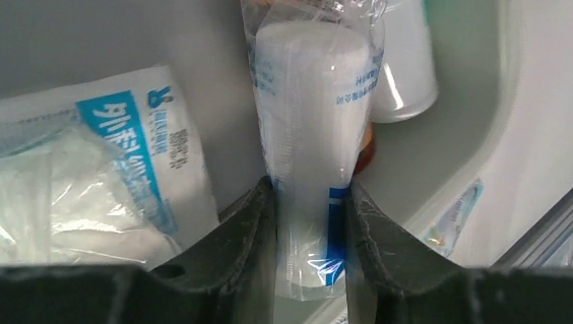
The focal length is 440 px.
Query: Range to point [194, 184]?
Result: Point [194, 184] lies at roughly 186 millimeters from the camera.
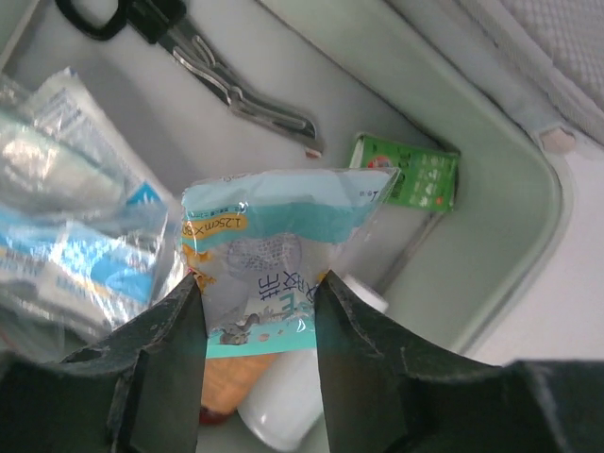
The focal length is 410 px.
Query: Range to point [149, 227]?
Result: Point [149, 227] lies at roughly 184 millimeters from the camera.
